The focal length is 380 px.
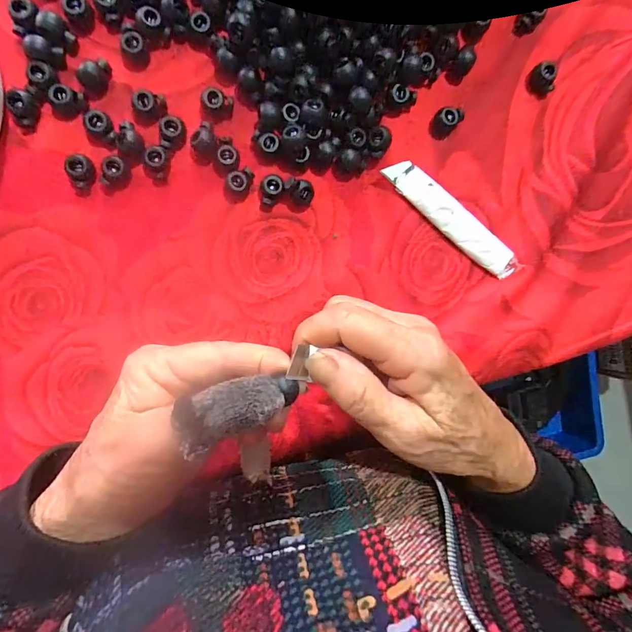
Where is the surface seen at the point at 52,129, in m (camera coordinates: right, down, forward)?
(-0.157, -0.111, 0.228)

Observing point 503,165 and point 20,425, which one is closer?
point 20,425

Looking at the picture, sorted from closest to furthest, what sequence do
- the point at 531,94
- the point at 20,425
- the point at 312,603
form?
the point at 312,603 < the point at 20,425 < the point at 531,94

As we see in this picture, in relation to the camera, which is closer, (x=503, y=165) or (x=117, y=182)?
(x=117, y=182)

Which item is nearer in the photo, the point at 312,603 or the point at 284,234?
the point at 312,603

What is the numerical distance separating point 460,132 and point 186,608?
1.008ft

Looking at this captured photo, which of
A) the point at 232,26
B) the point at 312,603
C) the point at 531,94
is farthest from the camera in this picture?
the point at 531,94

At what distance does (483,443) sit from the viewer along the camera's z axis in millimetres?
179

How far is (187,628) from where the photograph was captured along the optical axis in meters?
0.156

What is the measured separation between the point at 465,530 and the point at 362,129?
243mm

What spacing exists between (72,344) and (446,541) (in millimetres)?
245

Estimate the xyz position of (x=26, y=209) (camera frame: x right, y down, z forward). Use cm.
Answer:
(-17.6, -6.5, 23.3)

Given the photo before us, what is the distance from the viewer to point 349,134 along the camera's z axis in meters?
0.245

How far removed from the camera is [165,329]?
248 millimetres

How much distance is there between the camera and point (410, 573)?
6.66 inches

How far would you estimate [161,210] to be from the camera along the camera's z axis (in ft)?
0.804

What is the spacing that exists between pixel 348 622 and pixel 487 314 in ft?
0.650

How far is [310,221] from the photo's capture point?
0.849ft

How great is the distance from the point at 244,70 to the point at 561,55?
0.218 meters

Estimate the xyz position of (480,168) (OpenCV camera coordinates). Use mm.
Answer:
(113, -101, 264)

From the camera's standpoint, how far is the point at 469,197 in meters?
0.265

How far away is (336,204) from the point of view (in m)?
0.261

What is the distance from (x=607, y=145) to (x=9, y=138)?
1.269 feet
